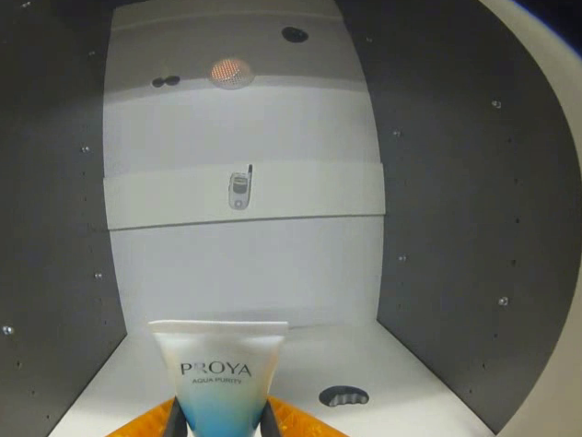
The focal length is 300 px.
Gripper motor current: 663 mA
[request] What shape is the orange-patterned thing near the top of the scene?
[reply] Round or oval
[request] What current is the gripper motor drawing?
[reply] 663 mA
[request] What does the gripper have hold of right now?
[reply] A PROYA squeeze tube
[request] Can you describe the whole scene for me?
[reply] A gripper with orange parts is at the bottom of the view, with a white and blue tube between its fingers. Behind it is a pale surface with dark panels on both sides. A grey phone with an antenna appears near the middle, and a few small dark shapes and a round orange-patterned one are scattered around.
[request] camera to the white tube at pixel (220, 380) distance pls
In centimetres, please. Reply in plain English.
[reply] Depth: 9.6 centimeters.
